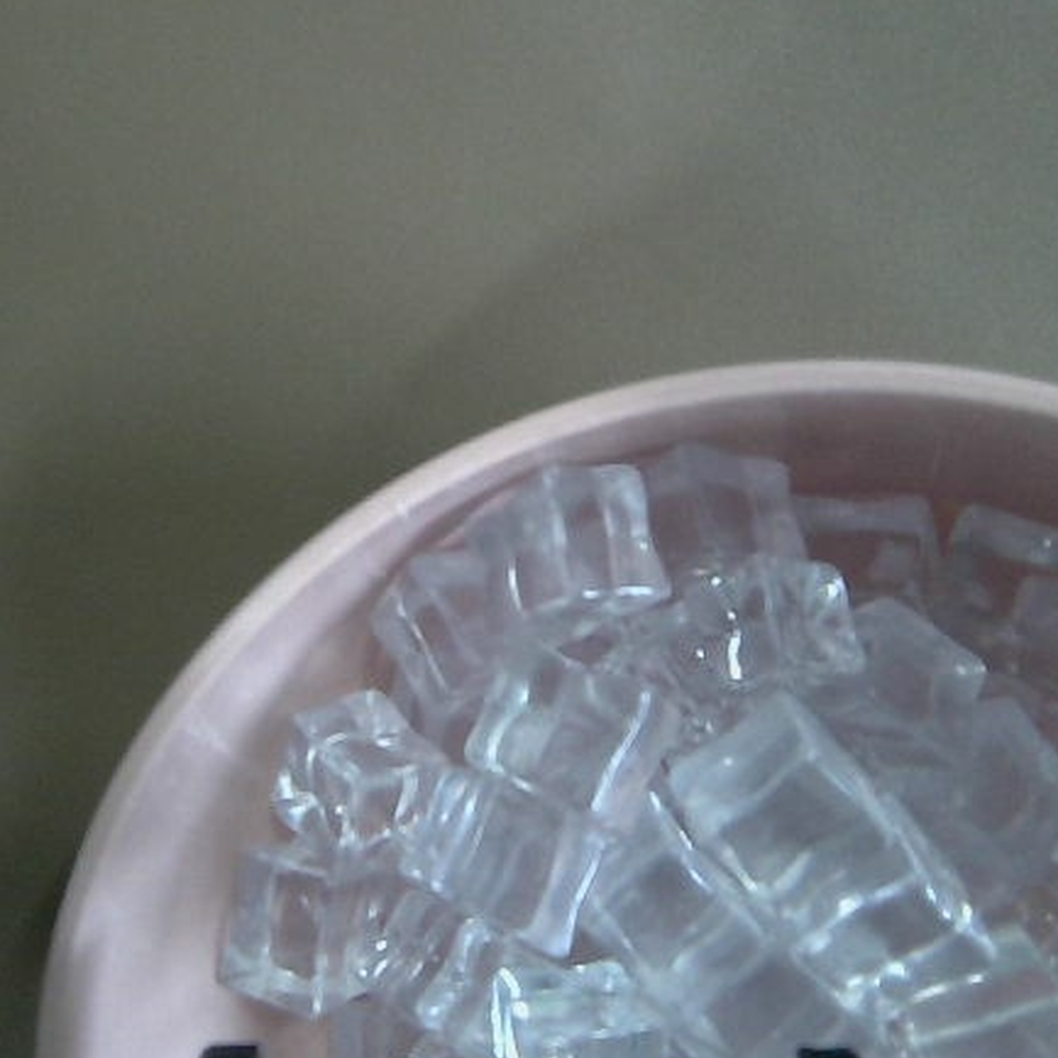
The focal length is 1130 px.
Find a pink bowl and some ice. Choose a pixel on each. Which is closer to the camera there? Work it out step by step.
Pink bowl: at (1047, 453), depth ≈ 14.5 cm
Ice: at (878, 538), depth ≈ 18.6 cm
Depths: 14.5 < 18.6
Answer: pink bowl
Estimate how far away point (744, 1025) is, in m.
0.177
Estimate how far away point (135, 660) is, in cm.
24.3
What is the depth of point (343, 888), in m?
0.189
